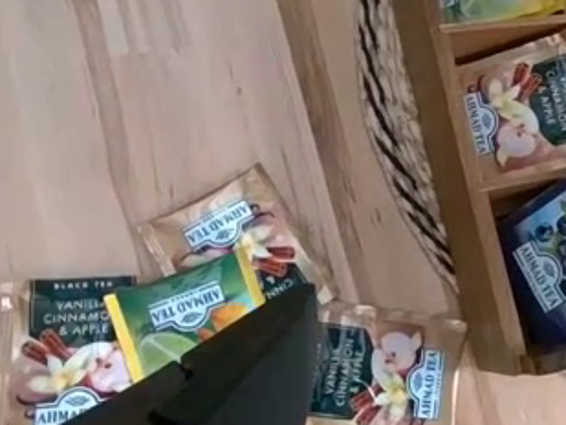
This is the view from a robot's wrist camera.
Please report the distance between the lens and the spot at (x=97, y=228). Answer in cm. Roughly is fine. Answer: ~30 centimetres
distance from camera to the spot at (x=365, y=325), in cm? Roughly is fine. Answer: ~29 centimetres
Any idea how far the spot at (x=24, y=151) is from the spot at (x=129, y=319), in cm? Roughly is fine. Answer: ~9 centimetres
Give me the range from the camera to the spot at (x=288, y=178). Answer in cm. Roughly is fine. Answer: ~31 centimetres
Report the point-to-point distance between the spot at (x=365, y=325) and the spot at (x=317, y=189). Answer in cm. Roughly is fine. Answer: ~7 centimetres
